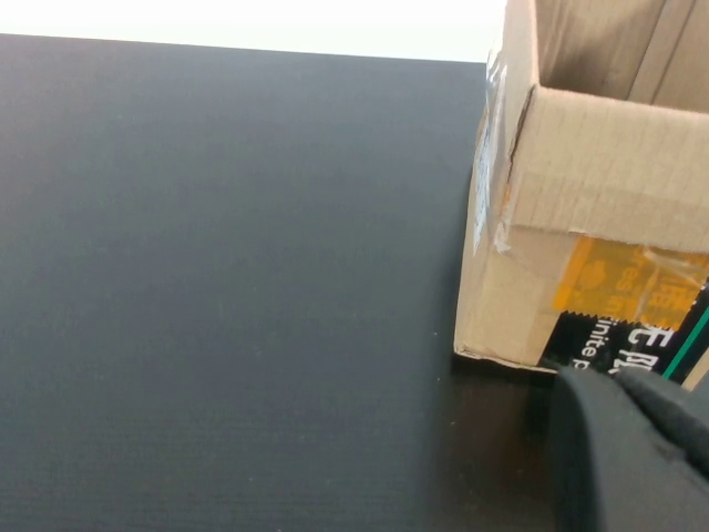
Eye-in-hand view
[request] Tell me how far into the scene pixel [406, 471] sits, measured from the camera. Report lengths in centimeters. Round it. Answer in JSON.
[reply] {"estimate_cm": 27}
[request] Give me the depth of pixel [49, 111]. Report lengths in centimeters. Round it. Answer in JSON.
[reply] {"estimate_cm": 47}
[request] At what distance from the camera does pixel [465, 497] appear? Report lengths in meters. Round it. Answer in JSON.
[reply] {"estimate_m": 0.26}
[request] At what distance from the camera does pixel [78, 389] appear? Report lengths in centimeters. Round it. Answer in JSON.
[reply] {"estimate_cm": 29}
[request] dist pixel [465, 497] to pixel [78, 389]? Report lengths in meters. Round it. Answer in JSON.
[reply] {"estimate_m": 0.17}
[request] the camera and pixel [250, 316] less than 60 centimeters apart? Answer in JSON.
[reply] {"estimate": true}
